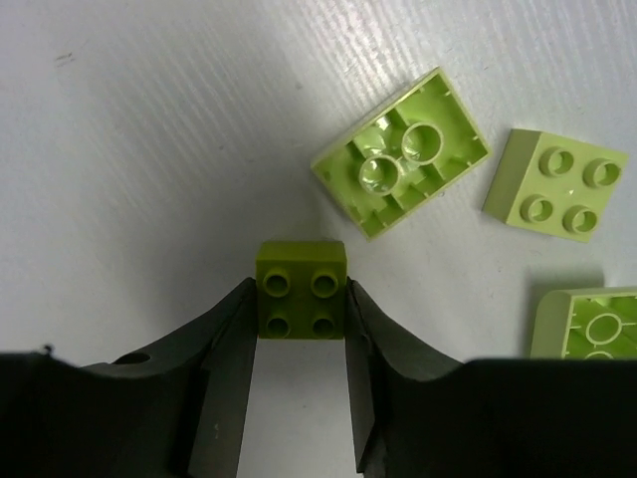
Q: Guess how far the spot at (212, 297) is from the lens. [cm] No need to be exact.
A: Around 16 cm.
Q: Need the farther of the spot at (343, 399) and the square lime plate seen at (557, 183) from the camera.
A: Farther: the spot at (343, 399)
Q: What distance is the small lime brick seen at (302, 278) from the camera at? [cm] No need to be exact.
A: Roughly 13 cm.
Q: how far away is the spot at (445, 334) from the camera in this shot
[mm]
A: Approximately 166 mm.
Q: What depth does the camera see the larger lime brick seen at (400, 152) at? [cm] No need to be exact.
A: I'd say 12 cm.
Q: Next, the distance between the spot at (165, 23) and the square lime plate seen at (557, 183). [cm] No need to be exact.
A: Estimated: 14 cm.
